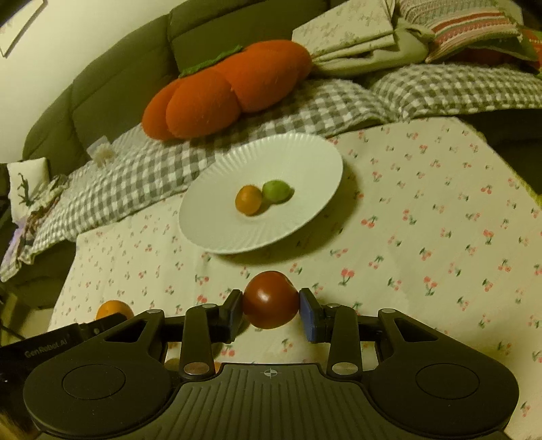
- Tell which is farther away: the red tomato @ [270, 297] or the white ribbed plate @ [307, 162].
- the white ribbed plate
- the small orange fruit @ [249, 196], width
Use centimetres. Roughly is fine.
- roughly 3 cm
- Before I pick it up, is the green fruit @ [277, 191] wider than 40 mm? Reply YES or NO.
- NO
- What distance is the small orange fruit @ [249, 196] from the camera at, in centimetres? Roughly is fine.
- roughly 30 cm
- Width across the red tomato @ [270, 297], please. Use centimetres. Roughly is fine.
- roughly 3 cm
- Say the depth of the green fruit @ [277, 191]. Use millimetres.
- roughly 300 mm
